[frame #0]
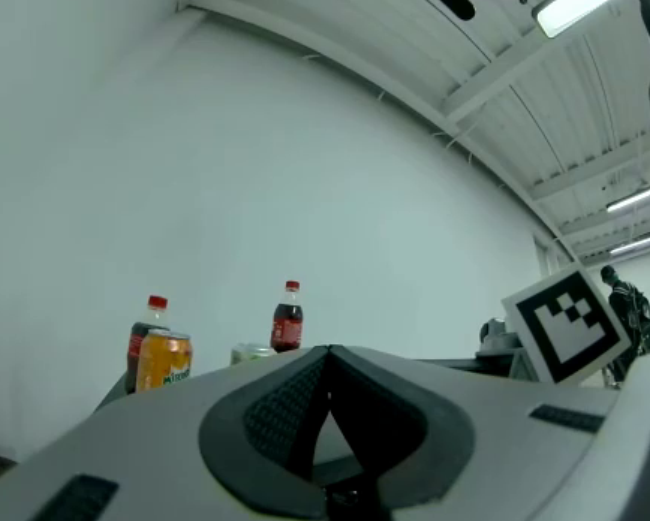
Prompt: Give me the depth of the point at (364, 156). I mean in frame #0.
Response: 1162 millimetres

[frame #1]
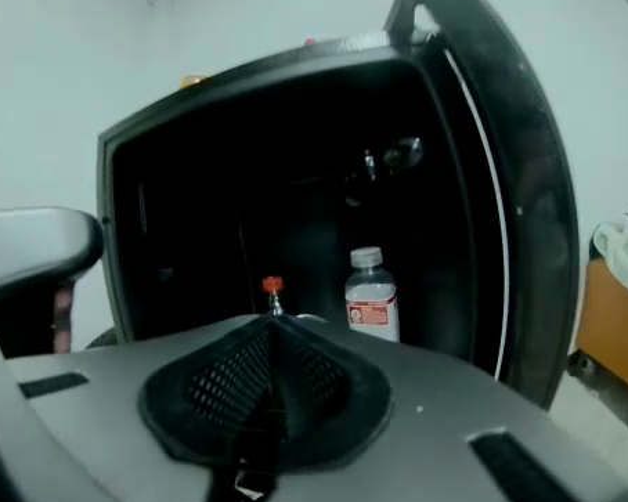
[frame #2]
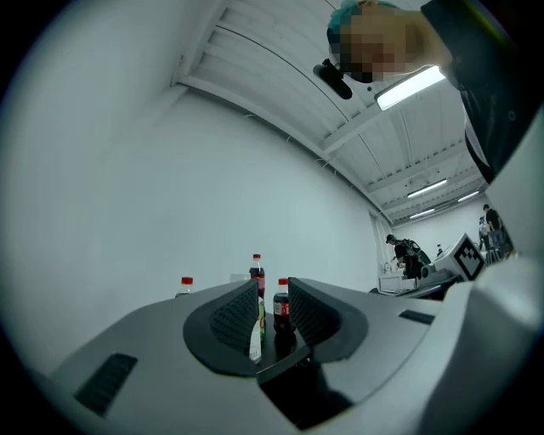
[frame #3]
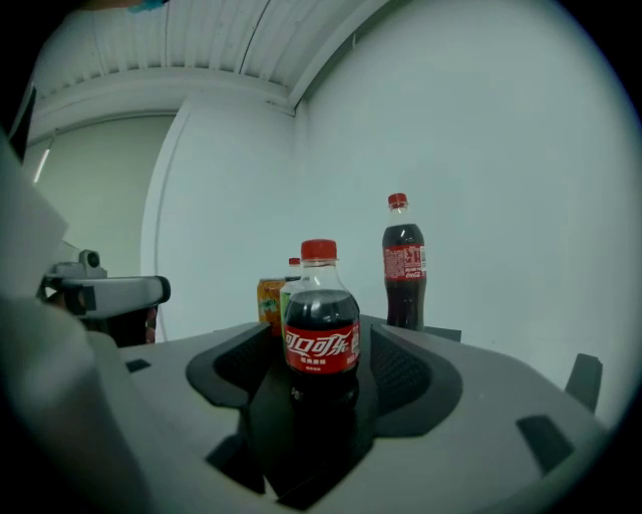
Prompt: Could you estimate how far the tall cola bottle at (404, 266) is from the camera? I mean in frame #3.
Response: 183 millimetres

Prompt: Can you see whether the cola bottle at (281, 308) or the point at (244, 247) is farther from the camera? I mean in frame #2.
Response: The point at (244, 247)

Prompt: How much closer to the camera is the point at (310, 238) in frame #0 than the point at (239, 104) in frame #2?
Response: 142 millimetres

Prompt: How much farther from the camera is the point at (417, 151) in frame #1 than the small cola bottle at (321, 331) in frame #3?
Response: 75 millimetres

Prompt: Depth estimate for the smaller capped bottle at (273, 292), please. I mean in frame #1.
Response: 296 millimetres

